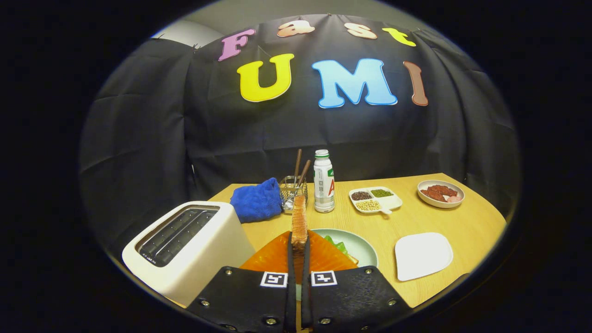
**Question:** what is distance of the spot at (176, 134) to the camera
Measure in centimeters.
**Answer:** about 67.3 cm

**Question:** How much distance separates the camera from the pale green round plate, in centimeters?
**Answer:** about 27.2 cm

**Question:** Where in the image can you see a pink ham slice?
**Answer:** I can't see the pink ham slice here.

